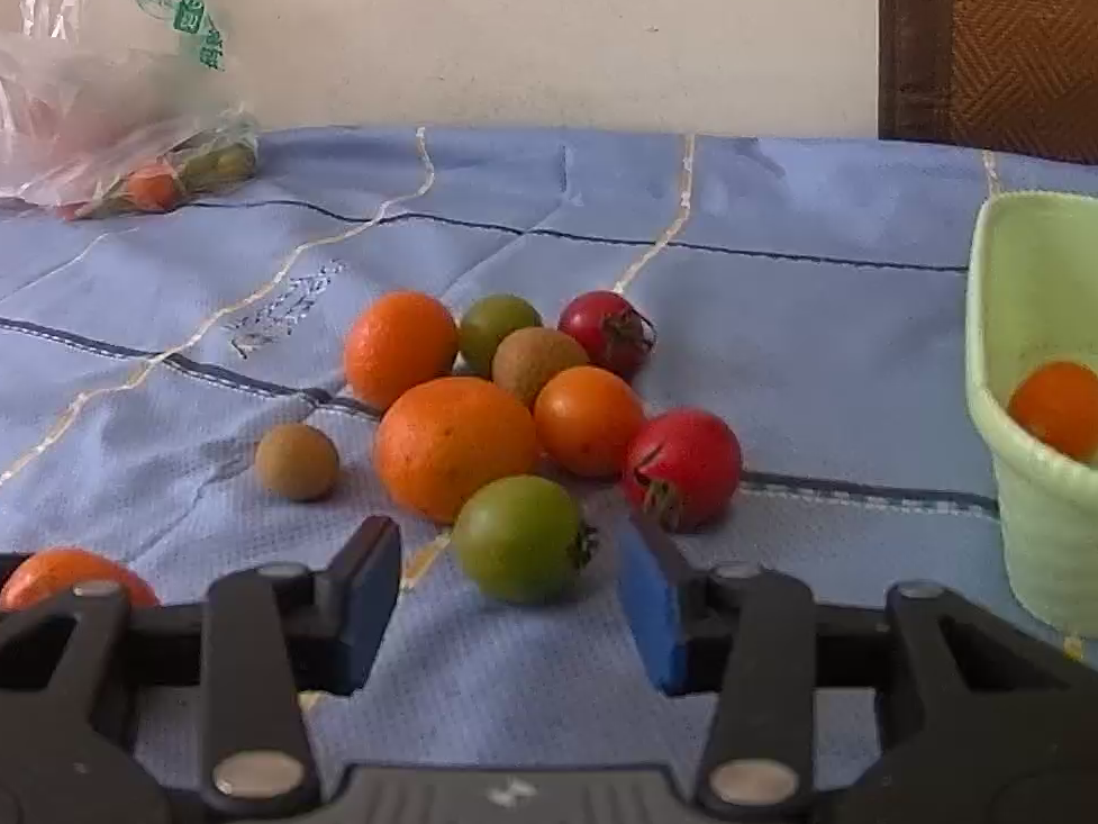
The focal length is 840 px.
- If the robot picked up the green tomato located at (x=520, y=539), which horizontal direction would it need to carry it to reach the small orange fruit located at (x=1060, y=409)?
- Right
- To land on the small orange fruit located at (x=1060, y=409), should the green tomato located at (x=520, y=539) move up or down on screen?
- Up
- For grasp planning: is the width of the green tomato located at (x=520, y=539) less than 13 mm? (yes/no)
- No
